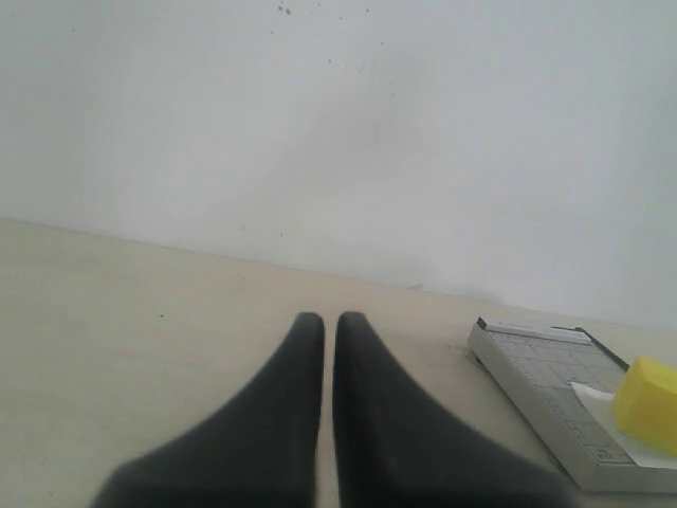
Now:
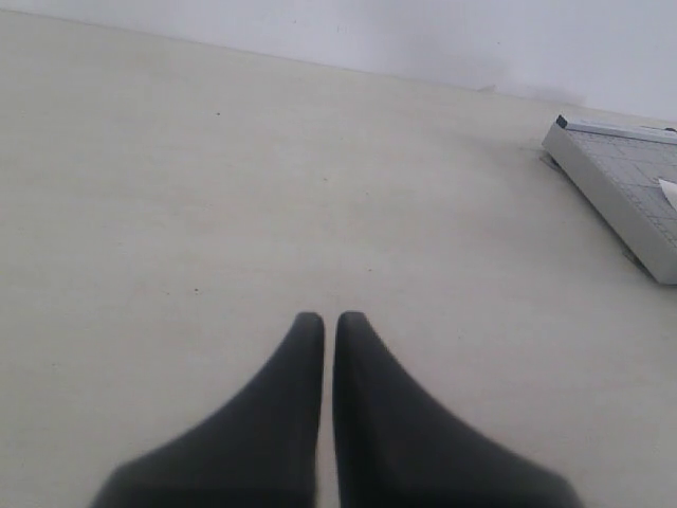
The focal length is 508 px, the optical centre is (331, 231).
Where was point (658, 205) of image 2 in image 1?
[573, 409]
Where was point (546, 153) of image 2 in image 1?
[471, 352]
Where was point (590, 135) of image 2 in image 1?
[508, 336]
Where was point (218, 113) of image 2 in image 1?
[163, 313]
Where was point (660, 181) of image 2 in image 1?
[573, 383]
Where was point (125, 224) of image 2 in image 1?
[52, 439]
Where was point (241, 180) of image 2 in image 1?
[179, 385]
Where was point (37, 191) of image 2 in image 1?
out of view
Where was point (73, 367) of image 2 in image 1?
out of view
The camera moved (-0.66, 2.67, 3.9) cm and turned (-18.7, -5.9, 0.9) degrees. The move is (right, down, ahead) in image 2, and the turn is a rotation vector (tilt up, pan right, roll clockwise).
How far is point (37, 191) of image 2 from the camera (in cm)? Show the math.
Same point in image 1: out of view, so can't triangulate
Depth: about 37.0 cm
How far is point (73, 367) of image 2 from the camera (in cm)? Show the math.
Same point in image 1: out of view, so can't triangulate
Depth: about 27.6 cm
